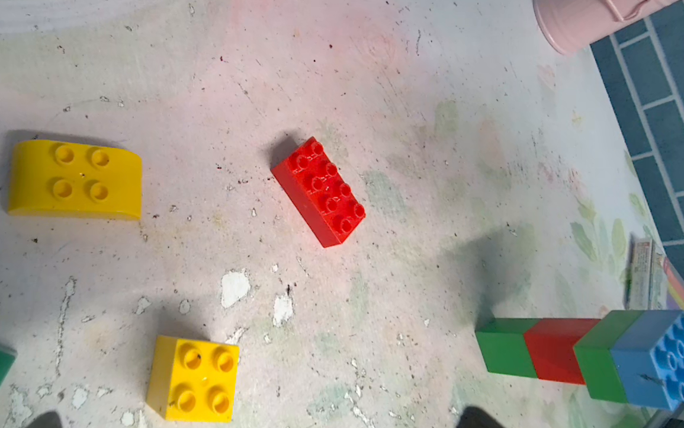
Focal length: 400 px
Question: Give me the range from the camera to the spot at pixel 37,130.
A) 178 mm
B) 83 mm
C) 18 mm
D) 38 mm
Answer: A

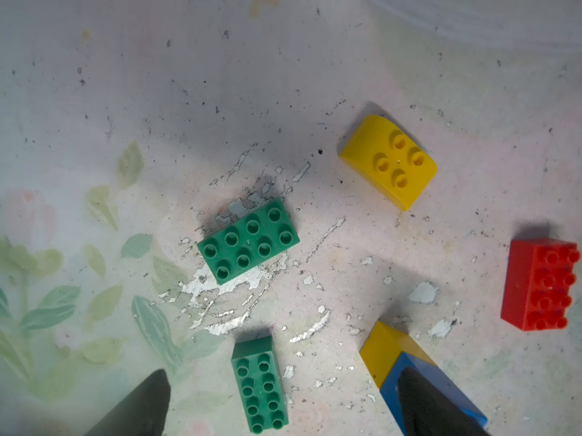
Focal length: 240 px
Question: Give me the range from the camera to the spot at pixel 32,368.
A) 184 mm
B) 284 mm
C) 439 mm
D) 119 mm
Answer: A

